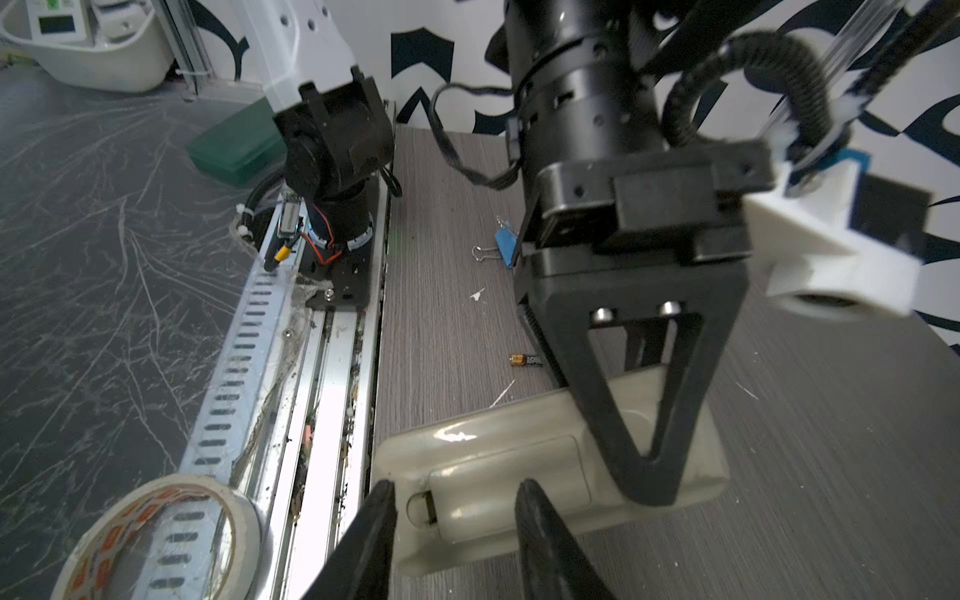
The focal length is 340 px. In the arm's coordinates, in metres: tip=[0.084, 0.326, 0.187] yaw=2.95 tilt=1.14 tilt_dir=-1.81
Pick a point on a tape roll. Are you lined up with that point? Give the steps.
Tape roll: pixel (85, 576)
Going straight down, the gripper lands at: (443, 515)
Offset right in the image ~ -0.191 m
Offset up in the image ~ -0.013 m
Image right, in the arm's axes = (cos(yaw), sin(yaw)) = (cos(2.95), sin(2.95)) = (-0.982, 0.190)
Image up, in the arm's axes = (-sin(yaw), cos(yaw)) = (-0.190, -0.982)
Move = offset right * image right + offset up * image up = -0.191 * (-0.982, 0.190) + (-0.013) * (-0.190, -0.982) = (0.190, -0.024) m
Goal = tip + move = (0.084, 0.326) + (0.190, -0.024) = (0.274, 0.302) m
Length of the move = sqrt(0.190**2 + (-0.024)**2) = 0.192 m
Lined up (within 0.02 m)? 0.192 >= 0.02, so no
